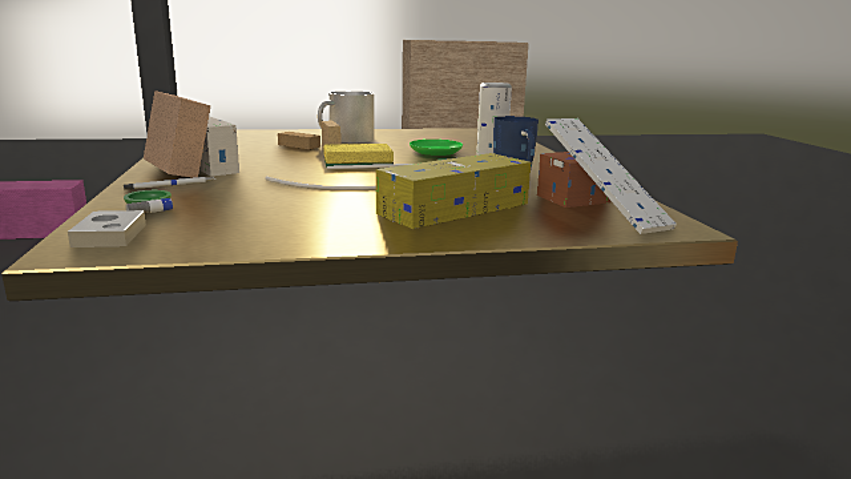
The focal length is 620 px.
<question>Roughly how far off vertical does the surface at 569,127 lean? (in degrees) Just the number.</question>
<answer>64</answer>
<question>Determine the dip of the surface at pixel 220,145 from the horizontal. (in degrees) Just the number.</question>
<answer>90</answer>
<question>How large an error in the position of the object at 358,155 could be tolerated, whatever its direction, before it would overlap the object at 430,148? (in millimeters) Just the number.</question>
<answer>61</answer>
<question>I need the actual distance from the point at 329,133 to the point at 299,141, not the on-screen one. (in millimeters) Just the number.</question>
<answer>99</answer>
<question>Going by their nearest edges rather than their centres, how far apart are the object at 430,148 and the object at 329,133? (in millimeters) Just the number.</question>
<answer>129</answer>
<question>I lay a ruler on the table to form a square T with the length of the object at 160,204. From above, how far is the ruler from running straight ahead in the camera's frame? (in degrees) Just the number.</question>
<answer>38</answer>
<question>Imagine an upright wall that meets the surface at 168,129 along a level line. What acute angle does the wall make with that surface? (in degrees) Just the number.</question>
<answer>15</answer>
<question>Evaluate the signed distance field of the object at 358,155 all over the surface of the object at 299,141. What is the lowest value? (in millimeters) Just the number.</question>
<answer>93</answer>
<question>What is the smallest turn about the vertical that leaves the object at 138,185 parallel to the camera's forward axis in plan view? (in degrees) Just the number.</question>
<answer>59</answer>
